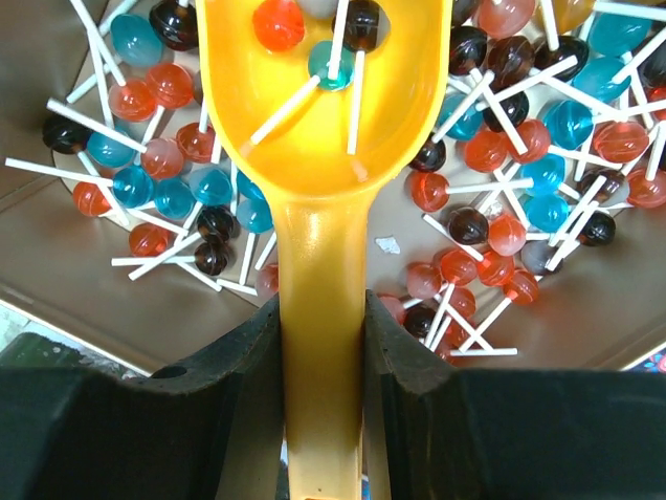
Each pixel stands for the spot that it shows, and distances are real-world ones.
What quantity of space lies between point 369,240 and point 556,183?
0.232ft

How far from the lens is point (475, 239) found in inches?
5.93

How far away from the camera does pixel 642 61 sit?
0.12m

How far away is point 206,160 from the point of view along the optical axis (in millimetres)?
142

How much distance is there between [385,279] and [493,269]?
0.142 feet

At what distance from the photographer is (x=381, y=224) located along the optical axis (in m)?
0.16

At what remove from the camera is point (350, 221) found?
0.336ft

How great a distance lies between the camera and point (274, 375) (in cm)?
10.0

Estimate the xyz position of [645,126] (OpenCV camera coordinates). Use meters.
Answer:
(0.105, -0.042, 0.135)

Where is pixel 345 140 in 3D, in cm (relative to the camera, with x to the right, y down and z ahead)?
(0.4, -3.2, 12.0)

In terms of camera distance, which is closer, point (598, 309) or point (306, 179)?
point (306, 179)

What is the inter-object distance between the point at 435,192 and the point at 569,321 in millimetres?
68

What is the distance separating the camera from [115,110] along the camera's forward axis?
0.434 ft

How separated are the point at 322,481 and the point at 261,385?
51mm

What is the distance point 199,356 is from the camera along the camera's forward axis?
8.6cm

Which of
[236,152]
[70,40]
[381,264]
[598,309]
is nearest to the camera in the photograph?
[236,152]

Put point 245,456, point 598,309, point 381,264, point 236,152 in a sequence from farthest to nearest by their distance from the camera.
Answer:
point 381,264 → point 598,309 → point 236,152 → point 245,456

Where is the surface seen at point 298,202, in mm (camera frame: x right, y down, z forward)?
(-8, -11, 100)

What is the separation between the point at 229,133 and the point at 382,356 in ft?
0.21

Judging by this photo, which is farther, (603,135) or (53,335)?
(53,335)

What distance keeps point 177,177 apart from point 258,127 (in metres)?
0.05

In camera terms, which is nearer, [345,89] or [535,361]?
[345,89]

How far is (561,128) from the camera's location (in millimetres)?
132
